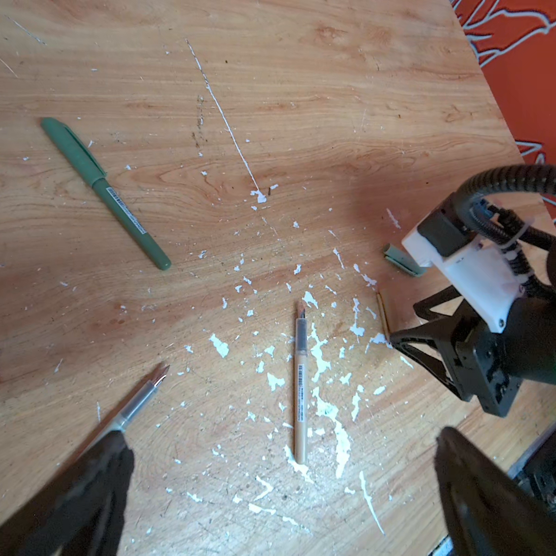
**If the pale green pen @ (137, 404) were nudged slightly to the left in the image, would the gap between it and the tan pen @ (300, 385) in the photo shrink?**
no

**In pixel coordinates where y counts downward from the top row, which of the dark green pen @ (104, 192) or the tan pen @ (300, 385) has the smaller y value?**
the dark green pen

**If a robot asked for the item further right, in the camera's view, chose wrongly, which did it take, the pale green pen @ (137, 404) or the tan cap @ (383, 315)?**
the pale green pen

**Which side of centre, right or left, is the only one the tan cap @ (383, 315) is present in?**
right

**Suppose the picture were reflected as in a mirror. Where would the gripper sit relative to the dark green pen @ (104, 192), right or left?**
left

